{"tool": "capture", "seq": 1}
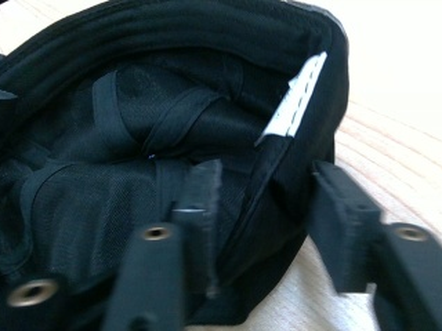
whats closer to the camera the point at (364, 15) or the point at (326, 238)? the point at (326, 238)
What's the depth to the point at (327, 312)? about 11.4 cm
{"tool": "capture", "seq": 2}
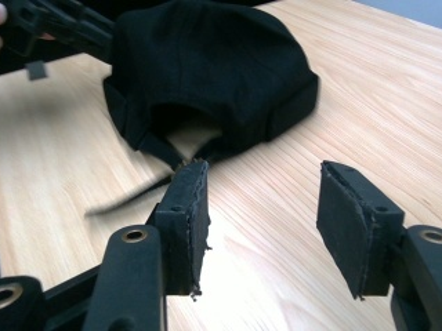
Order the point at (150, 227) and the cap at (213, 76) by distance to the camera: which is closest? the point at (150, 227)
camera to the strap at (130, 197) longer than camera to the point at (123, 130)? no
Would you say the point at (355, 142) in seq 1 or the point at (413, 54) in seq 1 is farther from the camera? the point at (413, 54) in seq 1
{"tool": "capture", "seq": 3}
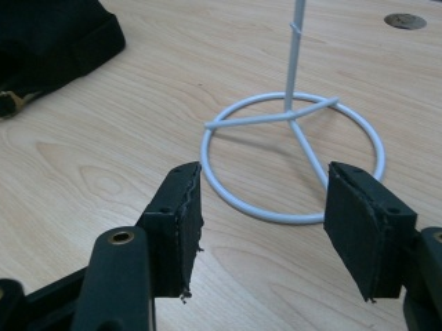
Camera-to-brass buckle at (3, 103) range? about 27.4 cm
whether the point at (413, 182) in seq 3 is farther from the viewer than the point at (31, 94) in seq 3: no
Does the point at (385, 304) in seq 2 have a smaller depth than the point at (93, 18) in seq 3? yes
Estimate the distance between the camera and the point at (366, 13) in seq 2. about 48.1 cm
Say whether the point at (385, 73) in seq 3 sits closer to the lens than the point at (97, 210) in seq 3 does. no
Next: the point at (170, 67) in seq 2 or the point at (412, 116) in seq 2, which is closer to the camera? the point at (170, 67) in seq 2
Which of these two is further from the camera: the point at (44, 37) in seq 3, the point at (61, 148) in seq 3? the point at (44, 37) in seq 3
